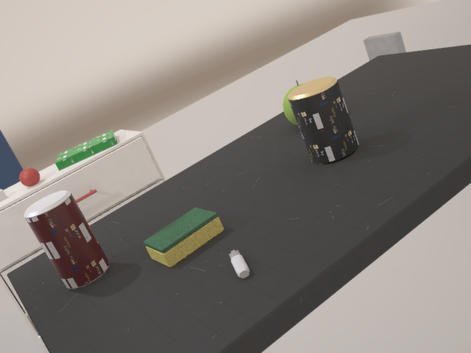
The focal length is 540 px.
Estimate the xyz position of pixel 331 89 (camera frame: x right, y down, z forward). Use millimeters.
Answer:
(132, -120, 741)

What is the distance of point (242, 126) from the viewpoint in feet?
13.369

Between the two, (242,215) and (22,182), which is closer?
(242,215)

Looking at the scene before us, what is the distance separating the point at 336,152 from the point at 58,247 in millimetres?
399

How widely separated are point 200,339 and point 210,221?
0.690 feet

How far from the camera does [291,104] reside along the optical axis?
2.518 ft

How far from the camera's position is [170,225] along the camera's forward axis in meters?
0.725

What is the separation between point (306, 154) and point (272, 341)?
39.7cm

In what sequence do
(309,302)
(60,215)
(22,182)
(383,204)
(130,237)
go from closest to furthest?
(309,302) → (383,204) → (60,215) → (130,237) → (22,182)

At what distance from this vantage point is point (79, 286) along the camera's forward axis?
0.717m

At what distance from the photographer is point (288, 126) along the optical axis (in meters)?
1.027

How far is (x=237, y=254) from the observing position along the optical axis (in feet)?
2.028

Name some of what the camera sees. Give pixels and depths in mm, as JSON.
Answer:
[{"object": "can", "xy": [324, 120], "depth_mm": 749}]

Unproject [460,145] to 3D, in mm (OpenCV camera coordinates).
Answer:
(278, -38, 667)

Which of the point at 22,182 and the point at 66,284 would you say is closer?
the point at 66,284

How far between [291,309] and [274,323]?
21 millimetres

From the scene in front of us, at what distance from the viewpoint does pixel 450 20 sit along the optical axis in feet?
15.016

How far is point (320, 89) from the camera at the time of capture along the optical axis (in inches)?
29.02
